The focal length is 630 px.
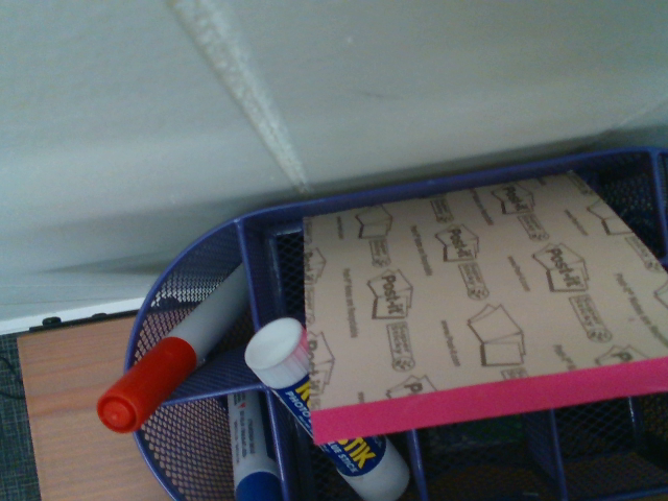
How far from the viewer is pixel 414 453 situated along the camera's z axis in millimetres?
223

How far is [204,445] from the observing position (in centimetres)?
24.1

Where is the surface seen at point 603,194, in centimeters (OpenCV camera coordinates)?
(10.3, -2.2, 24.2)

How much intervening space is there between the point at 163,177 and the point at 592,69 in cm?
10.4

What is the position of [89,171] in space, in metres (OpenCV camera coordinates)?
(-0.056, -0.018, 0.146)

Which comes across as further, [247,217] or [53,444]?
[53,444]

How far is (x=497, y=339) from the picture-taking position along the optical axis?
168 millimetres

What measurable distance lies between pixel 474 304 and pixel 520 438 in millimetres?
106

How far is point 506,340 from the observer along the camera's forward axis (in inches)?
6.60

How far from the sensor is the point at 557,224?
20.8 cm

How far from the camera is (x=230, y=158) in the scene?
15.4 centimetres

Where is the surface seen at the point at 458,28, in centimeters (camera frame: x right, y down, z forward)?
(1.9, -3.4, 9.7)

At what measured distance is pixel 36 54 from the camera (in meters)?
0.081

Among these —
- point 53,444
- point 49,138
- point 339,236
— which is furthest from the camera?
point 53,444

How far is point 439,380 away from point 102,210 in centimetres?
11.2

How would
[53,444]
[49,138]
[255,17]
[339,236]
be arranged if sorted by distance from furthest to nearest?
1. [53,444]
2. [339,236]
3. [49,138]
4. [255,17]

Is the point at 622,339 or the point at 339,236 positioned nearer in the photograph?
the point at 622,339

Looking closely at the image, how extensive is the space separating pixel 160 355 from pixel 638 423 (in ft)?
0.588

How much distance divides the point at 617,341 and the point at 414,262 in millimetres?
65

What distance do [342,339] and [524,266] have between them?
0.061m

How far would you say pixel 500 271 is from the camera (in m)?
0.192

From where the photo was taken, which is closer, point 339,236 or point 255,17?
point 255,17

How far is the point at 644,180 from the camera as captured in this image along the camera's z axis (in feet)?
0.699
